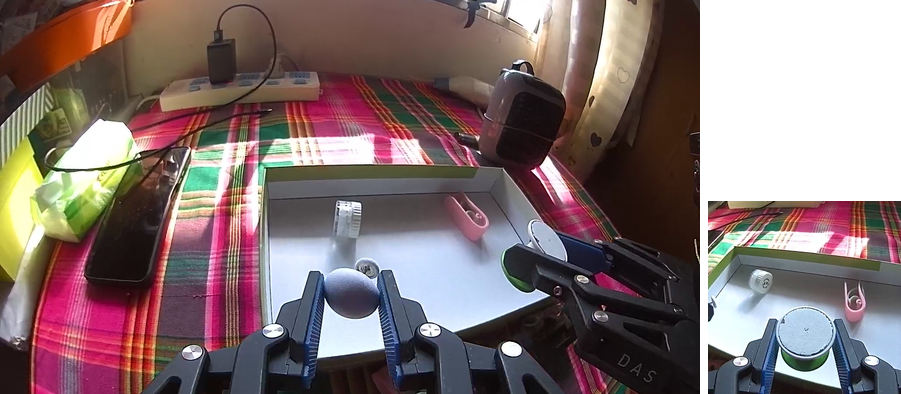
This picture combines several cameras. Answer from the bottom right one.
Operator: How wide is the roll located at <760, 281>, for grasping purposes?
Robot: 3.0 centimeters
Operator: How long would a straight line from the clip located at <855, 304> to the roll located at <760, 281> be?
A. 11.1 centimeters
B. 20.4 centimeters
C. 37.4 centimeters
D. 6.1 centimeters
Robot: A. 11.1 centimeters
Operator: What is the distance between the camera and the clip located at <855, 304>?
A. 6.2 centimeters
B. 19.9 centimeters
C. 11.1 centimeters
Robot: B. 19.9 centimeters
